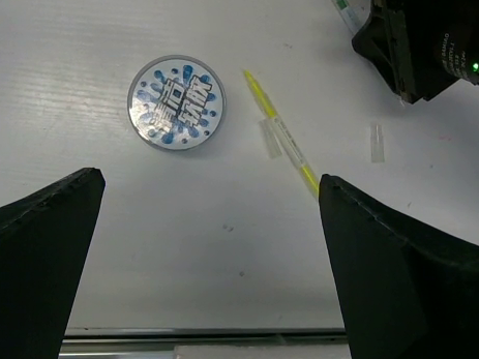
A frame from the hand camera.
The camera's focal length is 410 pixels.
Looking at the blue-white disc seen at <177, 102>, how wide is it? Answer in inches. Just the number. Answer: 2.4
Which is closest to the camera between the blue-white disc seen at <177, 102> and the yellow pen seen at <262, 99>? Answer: blue-white disc
